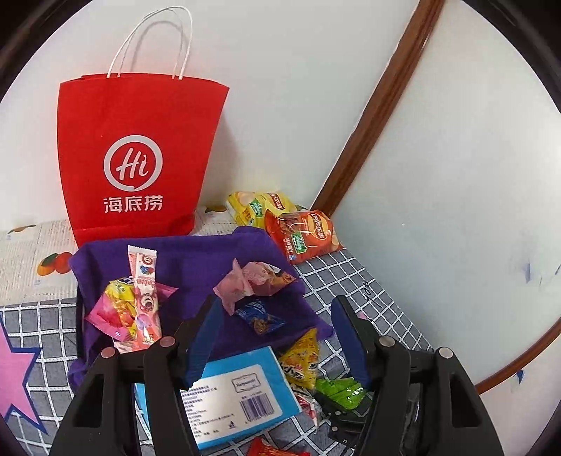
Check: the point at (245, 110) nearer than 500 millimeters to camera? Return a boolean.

True

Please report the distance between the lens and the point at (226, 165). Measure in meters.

0.446 meters

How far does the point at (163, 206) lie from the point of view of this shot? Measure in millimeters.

299 millimeters

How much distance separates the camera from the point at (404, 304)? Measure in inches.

22.4 inches

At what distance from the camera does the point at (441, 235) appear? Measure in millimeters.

458 millimeters

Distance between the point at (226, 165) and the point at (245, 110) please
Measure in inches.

5.1 inches

